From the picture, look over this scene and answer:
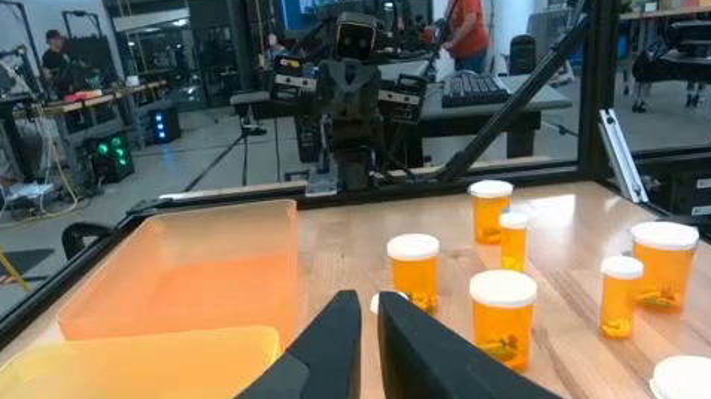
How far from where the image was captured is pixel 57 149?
13.053 feet

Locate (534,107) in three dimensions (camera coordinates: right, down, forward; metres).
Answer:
(0.349, -0.178, 0.982)

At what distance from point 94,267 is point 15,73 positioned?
12.955 ft

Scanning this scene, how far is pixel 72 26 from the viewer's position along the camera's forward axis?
4.494 metres

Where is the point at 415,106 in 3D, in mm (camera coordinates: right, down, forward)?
(70, -110, 591)

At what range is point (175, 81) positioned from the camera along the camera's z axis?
490.0 centimetres

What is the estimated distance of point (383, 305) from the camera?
97mm

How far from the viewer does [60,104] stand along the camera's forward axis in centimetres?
384.5

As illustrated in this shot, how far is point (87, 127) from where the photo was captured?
4492mm

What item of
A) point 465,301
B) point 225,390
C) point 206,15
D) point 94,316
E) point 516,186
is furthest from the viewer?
point 206,15

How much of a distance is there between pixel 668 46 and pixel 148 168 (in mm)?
4808

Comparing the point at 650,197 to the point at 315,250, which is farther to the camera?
the point at 650,197

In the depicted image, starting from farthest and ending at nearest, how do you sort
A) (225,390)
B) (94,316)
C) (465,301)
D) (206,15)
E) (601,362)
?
(206,15)
(465,301)
(94,316)
(601,362)
(225,390)

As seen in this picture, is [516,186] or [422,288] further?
[516,186]

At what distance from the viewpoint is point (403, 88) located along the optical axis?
0.587 metres

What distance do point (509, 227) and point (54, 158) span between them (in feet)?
14.449

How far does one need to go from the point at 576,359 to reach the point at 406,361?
0.334m

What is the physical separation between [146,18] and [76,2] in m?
0.651

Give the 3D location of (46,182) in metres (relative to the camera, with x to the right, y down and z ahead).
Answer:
(-2.631, -0.149, 3.951)

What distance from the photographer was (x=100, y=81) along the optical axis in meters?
4.440

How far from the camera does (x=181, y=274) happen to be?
567 millimetres

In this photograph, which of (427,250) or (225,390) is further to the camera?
(427,250)

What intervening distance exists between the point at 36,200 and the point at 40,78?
39.31 inches
